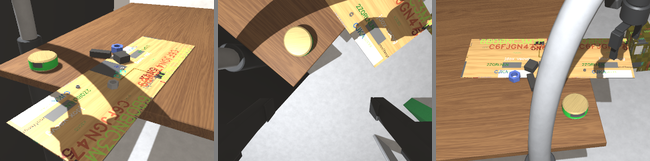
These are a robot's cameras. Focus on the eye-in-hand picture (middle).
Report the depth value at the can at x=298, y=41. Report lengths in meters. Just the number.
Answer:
0.320
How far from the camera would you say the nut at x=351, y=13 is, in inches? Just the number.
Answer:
12.8
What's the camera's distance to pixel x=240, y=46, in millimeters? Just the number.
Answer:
361
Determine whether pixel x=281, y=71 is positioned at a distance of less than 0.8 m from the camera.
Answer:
yes
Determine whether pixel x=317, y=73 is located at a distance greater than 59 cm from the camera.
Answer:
yes
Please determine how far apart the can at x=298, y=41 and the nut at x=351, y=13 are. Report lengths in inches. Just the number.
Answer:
7.0
